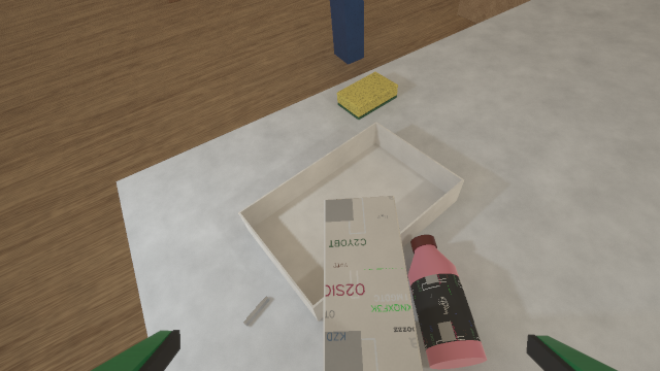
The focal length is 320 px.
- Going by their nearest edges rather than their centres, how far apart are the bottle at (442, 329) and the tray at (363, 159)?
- Roughly 0.009 metres
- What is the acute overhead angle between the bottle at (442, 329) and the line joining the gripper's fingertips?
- Roughly 85 deg
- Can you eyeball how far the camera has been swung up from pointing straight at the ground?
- Roughly 39 deg
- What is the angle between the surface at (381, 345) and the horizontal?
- Roughly 0 deg
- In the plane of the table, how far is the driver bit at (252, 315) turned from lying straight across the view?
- Roughly 52 deg
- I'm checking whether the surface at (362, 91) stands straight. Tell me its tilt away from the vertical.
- Roughly 90 deg
